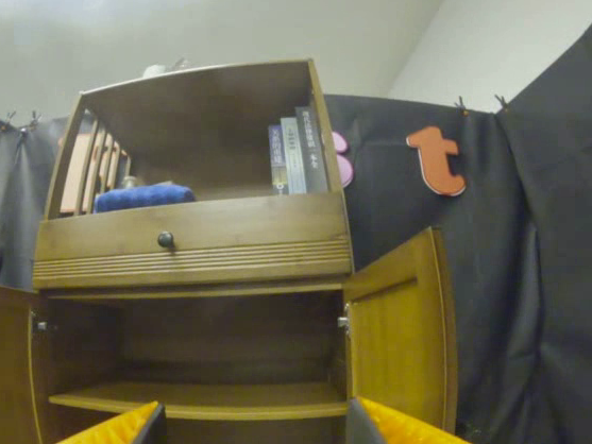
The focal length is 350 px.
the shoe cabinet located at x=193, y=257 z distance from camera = 50.5 centimetres.
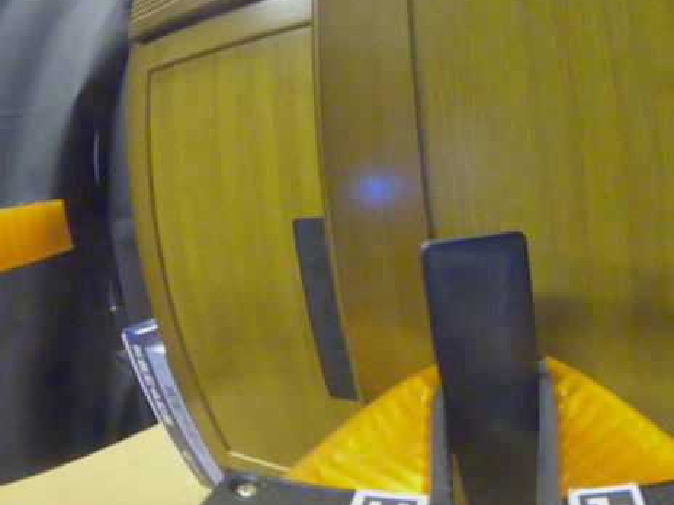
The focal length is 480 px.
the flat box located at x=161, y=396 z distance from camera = 51.1 centimetres.
